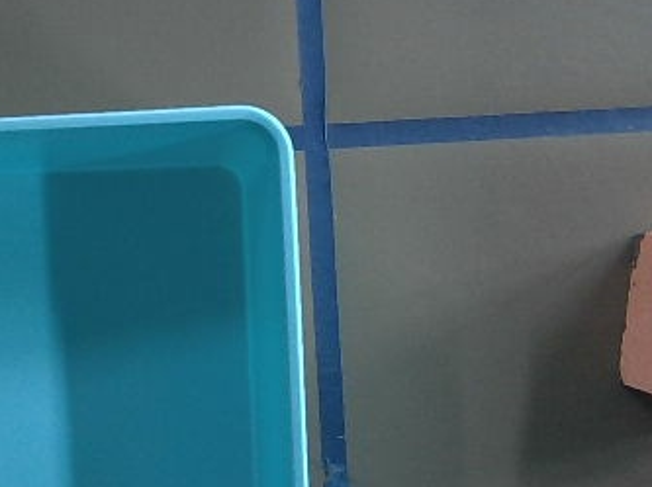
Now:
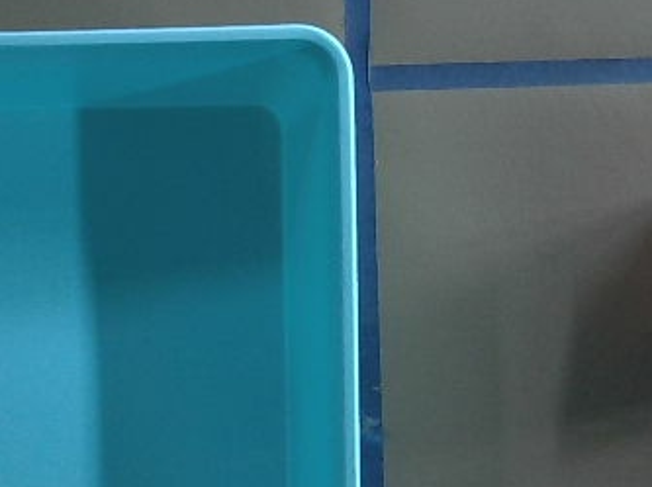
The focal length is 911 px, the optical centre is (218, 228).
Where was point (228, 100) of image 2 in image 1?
[189, 162]
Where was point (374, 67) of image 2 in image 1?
[331, 125]
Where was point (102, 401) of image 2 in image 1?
[75, 455]
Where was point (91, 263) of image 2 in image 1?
[61, 321]
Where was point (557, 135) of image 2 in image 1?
[509, 187]
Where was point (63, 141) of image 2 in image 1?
[32, 204]
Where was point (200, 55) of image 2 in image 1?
[150, 133]
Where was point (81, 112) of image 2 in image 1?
[48, 176]
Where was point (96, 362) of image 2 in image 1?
[68, 417]
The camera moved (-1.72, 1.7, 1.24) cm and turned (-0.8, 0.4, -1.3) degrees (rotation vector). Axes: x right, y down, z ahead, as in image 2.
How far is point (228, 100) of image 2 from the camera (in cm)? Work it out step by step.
Match in image 1: (189, 162)
Lens distortion: small
Corrected for the turn = (189, 162) rotated by (0.8, -0.4, 1.3) degrees = (184, 148)
Disparity in y = 148 - 100 = 48 px
Pixels from centre = 148 - 228 = -80 px
Depth = (focal length * move down - pixels from centre * move ahead) / disparity = (911 * 1.7 - (-80) * 1.24) / 48 = (1548.7 - (-99.2)) / 48 = 1647.9 / 48 = 34.3 cm
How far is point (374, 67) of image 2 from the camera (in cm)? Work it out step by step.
Match in image 1: (331, 125)
Lens distortion: small
Corrected for the turn = (331, 125) rotated by (0.8, -0.4, 1.3) degrees = (327, 115)
Disparity in y = 115 - 67 = 48 px
Pixels from centre = 115 - 228 = -113 px
Depth = (focal length * move down - pixels from centre * move ahead) / disparity = (911 * 1.7 - (-113) * 1.24) / 48 = (1548.7 - (-140.12)) / 48 = 1688.82 / 48 = 35.2 cm
